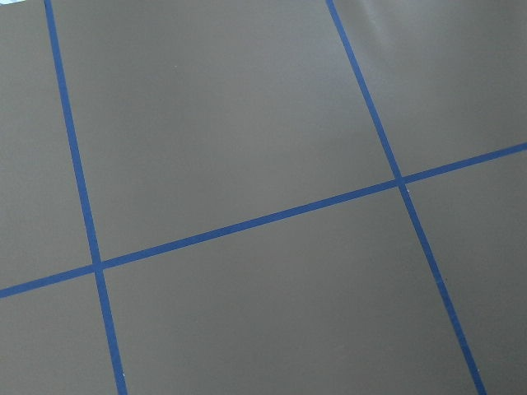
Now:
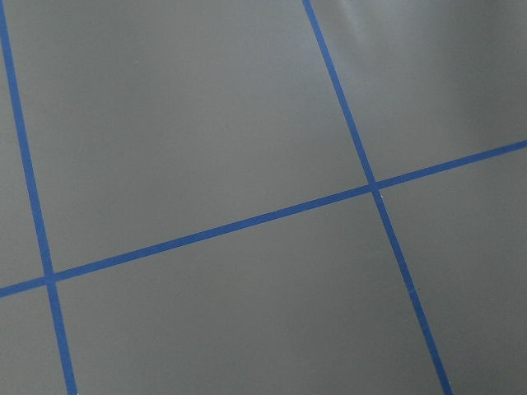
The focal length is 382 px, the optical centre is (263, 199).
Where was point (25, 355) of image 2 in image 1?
[74, 338]
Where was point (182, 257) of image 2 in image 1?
[219, 247]
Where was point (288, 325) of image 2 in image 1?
[320, 312]
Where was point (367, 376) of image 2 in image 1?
[398, 362]
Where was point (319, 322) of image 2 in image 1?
[350, 310]
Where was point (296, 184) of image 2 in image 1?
[325, 179]
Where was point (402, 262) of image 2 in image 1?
[429, 253]
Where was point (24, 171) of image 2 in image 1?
[73, 167]
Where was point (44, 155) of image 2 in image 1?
[92, 152]
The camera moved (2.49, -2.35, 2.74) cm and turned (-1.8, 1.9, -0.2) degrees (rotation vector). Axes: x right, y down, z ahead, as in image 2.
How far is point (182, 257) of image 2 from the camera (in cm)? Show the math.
Match in image 1: (219, 247)
Lens distortion: small
Corrected for the turn = (219, 247) rotated by (1.8, -1.9, 0.2) degrees = (206, 235)
Disparity in x = 206 - 182 = 24 px
Pixels from centre = 206 - 263 = -57 px
Depth = (focal length * move right - pixels from centre * move ahead) / disparity = (382 * 2.49 - (-57) * 2.74) / 24 = (951.18 - (-156.18)) / 24 = 1107.36 / 24 = 46.1 cm
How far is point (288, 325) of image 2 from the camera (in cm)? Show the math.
Match in image 1: (320, 312)
Lens distortion: small
Corrected for the turn = (320, 312) rotated by (1.8, -1.9, 0.2) degrees = (306, 299)
Disparity in y = 299 - 325 = -26 px
Pixels from centre = 299 - 199 = 100 px
Depth = (focal length * move down - pixels from centre * move ahead) / disparity = (382 * (-2.35) - 100 * 2.74) / (-26) = (-897.7 - 274) / (-26) = -1171.7 / (-26) = 45.1 cm
